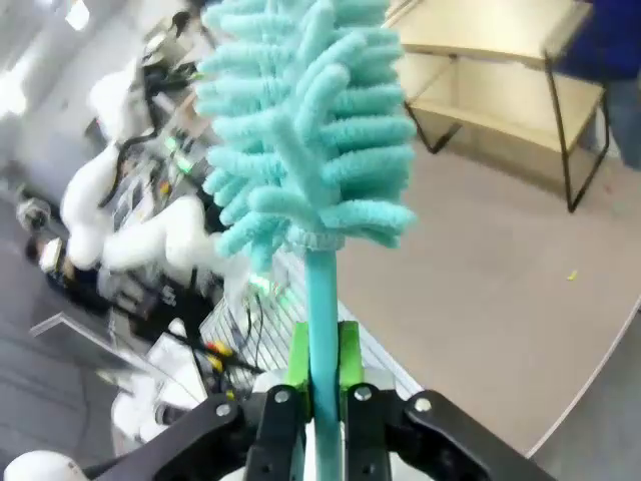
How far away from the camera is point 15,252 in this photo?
3256mm

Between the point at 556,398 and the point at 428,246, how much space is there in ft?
1.352

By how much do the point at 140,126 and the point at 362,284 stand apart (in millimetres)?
688

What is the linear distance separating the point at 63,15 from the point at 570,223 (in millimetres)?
5028

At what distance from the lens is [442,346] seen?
0.623 m

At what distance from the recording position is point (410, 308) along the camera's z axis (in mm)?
707

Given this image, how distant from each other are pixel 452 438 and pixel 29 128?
6217mm

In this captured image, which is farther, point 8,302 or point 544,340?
point 8,302

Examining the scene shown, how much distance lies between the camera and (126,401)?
1.249 meters

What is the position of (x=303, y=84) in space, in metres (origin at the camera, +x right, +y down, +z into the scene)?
(-0.005, -0.043, 0.090)

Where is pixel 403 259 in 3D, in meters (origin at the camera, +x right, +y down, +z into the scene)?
(0.179, 0.025, 0.777)

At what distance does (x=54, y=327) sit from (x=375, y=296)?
88.8 centimetres

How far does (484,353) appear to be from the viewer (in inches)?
22.24

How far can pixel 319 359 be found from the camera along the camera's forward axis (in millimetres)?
115

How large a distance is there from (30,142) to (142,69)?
545.2 centimetres

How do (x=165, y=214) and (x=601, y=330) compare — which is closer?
(x=601, y=330)

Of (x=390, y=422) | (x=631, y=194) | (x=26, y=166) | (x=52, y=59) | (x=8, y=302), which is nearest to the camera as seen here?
(x=390, y=422)

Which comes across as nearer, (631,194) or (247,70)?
(247,70)

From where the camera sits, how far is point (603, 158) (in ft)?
1.855

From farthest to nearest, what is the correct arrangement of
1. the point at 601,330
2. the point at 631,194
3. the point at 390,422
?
the point at 631,194 → the point at 601,330 → the point at 390,422

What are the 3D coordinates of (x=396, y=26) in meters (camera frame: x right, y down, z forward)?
(0.150, -0.440, 0.620)

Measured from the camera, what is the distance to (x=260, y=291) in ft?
3.929

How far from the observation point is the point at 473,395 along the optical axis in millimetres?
539
